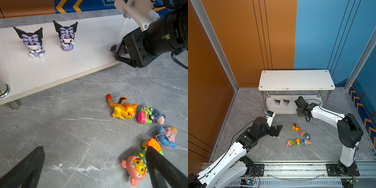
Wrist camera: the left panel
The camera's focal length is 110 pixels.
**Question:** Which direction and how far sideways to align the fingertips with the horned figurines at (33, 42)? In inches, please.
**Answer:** 5.2 left

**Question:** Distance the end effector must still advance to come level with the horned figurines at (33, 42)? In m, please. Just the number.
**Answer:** 0.181

